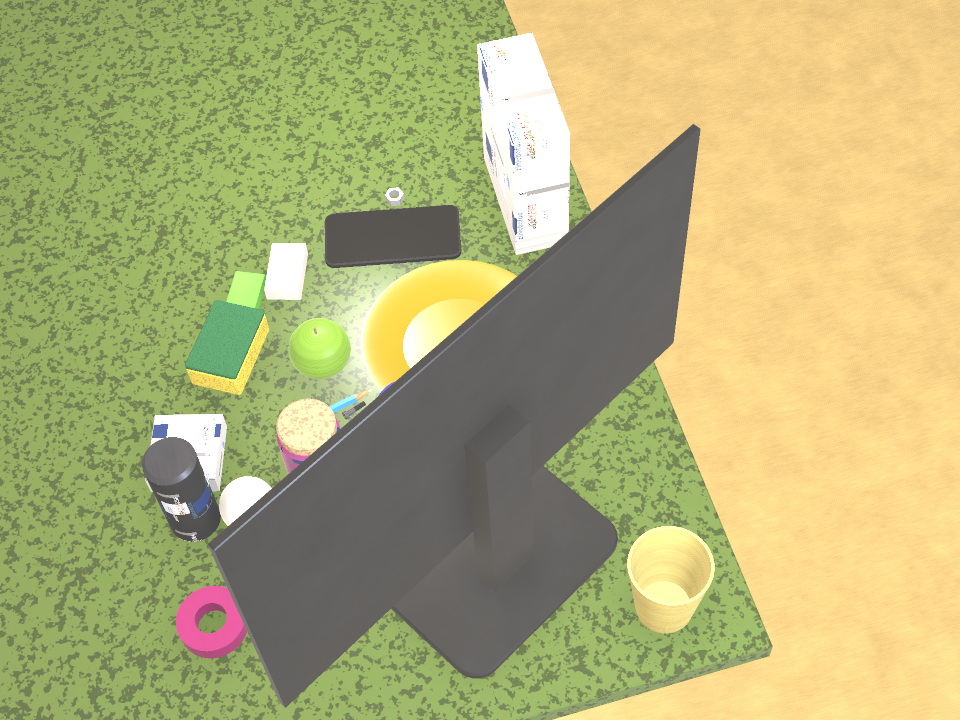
Q1. Please determine whether the cup at pixel (669,576) is closer to the camera than the nut at pixel (393,193).
A) No B) Yes
A1. B)

Q2. Measure how far the can at pixel (181,488) and the cup at pixel (669,576) are from each other.
A) 0.24 m B) 0.12 m C) 0.49 m D) 0.99 m
A2. C)

Q3. Give me the depth of the block at pixel (286,271).
A) 1.68 m B) 1.07 m C) 4.13 m D) 2.63 m
A3. A)

Q4. Estimate the camera's range to point (580,409).
A) 2.53 m B) 1.42 m
A4. B)

Q5. Which lies at the greater depth: the can at pixel (181,488) or point (463,29)?
A) the can at pixel (181,488) B) point (463,29)
A5. B)

Q6. Point (660,203) — depth?
A) 0.85 m B) 1.26 m
A6. B)

Q7. How much distance separates the camera from point (417,418)?
A) 0.59 m B) 1.15 m C) 0.30 m
A7. B)

